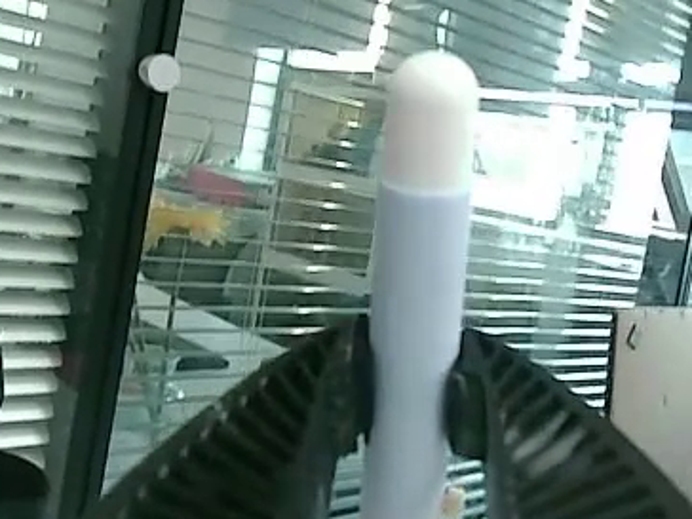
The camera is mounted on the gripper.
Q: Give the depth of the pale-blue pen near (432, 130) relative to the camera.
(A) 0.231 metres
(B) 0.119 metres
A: (B)
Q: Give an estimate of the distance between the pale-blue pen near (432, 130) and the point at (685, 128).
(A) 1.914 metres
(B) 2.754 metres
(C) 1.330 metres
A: (C)
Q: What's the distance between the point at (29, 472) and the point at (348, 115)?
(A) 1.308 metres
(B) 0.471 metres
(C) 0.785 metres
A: (B)
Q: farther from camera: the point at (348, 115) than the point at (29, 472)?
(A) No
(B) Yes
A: (B)
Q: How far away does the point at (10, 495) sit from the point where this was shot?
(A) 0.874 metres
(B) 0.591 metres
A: (B)
